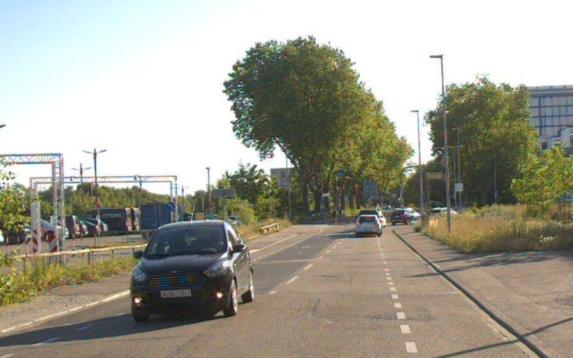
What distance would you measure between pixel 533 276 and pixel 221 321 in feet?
30.1

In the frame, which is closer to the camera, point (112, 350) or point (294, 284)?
point (112, 350)

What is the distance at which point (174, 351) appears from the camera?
11424mm

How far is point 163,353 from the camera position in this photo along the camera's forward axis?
455 inches

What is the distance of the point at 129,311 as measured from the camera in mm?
18152

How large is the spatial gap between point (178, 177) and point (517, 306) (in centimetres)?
3573

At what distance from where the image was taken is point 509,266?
24.9 meters

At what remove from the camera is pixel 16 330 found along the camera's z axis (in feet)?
52.6

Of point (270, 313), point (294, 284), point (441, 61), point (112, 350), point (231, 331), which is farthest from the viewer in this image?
point (441, 61)

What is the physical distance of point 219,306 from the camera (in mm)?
17207

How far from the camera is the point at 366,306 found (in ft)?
53.7

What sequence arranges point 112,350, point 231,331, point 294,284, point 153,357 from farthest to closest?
1. point 294,284
2. point 231,331
3. point 112,350
4. point 153,357

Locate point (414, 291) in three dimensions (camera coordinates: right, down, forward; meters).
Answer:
(2.47, 2.07, 19.45)

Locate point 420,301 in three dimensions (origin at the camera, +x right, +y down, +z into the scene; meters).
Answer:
(2.28, 2.00, 17.20)

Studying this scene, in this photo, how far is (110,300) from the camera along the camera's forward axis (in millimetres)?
20985

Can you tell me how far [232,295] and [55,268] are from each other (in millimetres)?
11221

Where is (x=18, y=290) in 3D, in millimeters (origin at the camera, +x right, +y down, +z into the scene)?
(-5905, 2370, 23218)

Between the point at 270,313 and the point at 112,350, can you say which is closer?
the point at 112,350

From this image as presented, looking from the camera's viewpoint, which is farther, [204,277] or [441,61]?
[441,61]

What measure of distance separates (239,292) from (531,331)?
6.00m

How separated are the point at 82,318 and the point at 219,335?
4.91 metres

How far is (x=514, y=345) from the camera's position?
11620mm

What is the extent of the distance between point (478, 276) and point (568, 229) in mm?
17557
